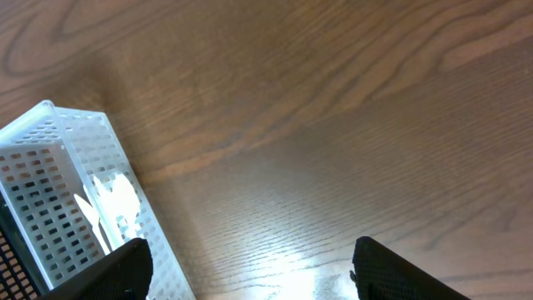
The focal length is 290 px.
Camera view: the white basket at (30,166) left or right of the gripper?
left
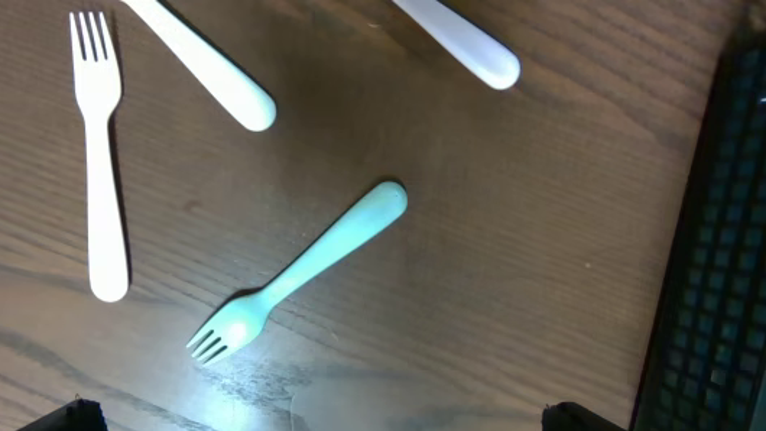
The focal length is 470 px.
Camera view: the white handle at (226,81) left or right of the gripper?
left
